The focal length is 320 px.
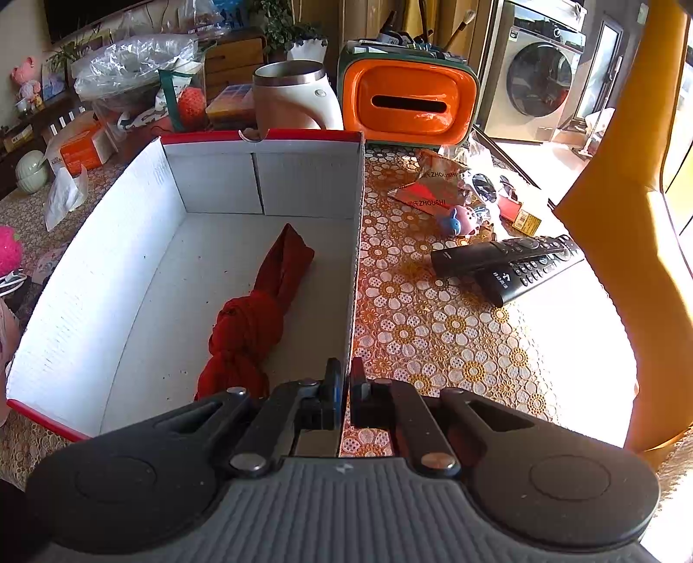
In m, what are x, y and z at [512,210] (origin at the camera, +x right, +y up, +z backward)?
(0.203, 0.094, -0.342)

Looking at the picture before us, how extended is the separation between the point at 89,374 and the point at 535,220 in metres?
0.474

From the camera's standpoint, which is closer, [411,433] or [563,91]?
[411,433]

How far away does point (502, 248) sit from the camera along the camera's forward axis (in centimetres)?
29.6

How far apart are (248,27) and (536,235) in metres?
1.803

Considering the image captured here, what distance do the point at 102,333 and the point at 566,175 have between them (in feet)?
6.848

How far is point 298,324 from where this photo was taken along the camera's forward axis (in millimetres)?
266

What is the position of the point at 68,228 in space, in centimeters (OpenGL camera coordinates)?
(-41.1, 9.1, -34.8)

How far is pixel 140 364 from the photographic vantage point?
0.773 feet

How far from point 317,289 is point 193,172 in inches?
7.03

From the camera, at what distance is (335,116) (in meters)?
0.319

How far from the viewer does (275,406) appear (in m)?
0.078

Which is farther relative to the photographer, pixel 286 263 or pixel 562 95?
pixel 562 95

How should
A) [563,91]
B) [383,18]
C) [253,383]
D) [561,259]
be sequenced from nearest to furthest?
[253,383] < [561,259] < [383,18] < [563,91]

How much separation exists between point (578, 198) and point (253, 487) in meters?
0.861

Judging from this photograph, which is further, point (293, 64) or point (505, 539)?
point (293, 64)

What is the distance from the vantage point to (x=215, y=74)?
4.083 ft

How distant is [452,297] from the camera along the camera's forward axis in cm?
28.8

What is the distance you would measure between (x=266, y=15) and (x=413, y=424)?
6.191ft

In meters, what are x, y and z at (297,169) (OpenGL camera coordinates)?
(-0.043, 0.113, -0.289)

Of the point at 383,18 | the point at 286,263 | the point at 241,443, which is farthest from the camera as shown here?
the point at 383,18

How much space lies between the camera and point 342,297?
0.281 metres

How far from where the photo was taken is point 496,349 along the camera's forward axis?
0.257m
